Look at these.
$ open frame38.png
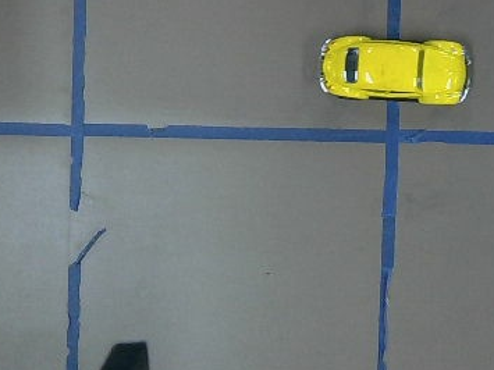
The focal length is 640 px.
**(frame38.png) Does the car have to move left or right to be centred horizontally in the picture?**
left

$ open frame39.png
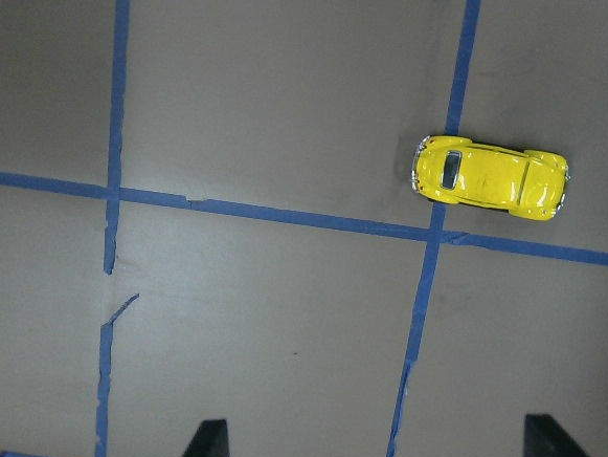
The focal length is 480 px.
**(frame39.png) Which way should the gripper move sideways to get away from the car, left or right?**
left

